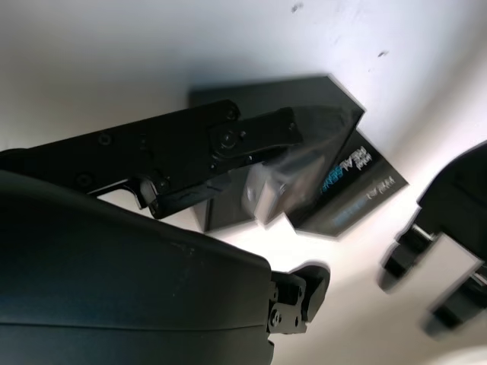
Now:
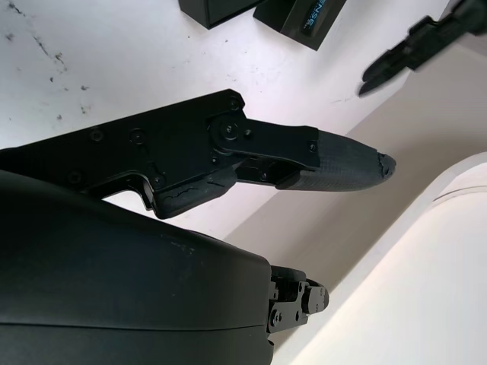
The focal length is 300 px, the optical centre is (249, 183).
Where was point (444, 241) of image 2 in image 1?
out of view
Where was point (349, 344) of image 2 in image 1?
out of view
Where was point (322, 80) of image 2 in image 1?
[344, 241]
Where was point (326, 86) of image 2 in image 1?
[347, 245]
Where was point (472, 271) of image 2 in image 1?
out of view
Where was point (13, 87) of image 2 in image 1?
out of view
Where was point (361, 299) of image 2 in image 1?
out of view
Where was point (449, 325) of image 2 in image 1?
out of view
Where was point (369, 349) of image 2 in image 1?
out of view
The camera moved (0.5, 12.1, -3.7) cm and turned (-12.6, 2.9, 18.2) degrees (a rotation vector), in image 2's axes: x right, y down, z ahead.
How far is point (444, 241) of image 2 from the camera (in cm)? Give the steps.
Match in image 1: out of view, so can't triangulate
Depth ≈ 83.6 cm
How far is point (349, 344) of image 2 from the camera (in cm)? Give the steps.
Match in image 1: out of view, so can't triangulate
Depth ≈ 74.6 cm
